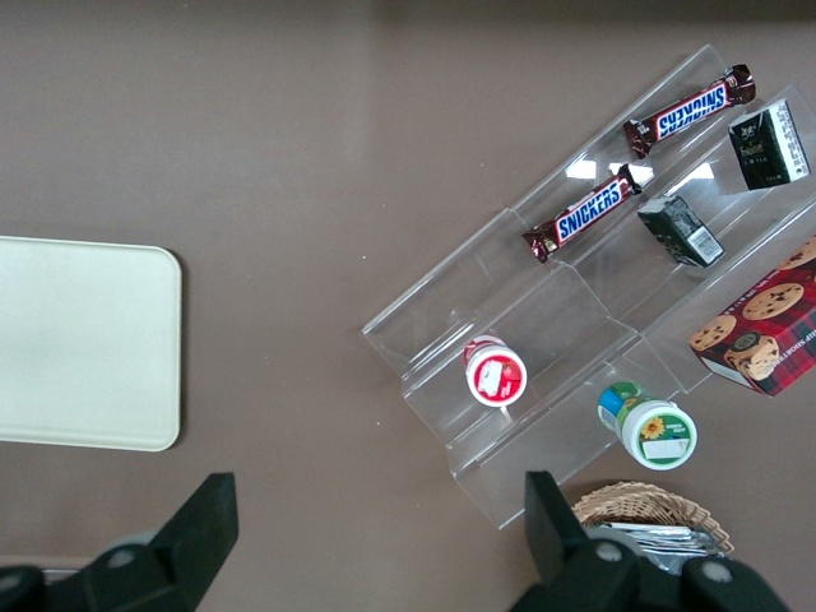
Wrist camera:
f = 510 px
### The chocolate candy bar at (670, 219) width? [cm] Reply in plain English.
A grasp on the chocolate candy bar at (670, 219) requires a jaw opening of about 4.4 centimeters.

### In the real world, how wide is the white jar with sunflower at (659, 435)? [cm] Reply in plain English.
Side to side, the width of the white jar with sunflower at (659, 435) is about 4.6 centimeters.

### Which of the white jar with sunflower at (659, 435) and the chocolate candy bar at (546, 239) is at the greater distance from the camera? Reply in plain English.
Of the pair the white jar with sunflower at (659, 435) and the chocolate candy bar at (546, 239), the one farther out is the chocolate candy bar.

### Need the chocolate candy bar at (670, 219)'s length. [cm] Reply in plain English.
The estimate for the length of the chocolate candy bar at (670, 219) is 8.4 centimeters.

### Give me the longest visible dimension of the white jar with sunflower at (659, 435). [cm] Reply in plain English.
The overall length of the white jar with sunflower at (659, 435) works out to 7.7 centimeters.

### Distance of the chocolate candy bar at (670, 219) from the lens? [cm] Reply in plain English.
The picture puts the chocolate candy bar at (670, 219) at a depth of 48.4 centimeters.

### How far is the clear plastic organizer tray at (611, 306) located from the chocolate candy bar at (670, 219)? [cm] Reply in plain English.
The actual distance between the clear plastic organizer tray at (611, 306) and the chocolate candy bar at (670, 219) is close to 14.1 centimeters.

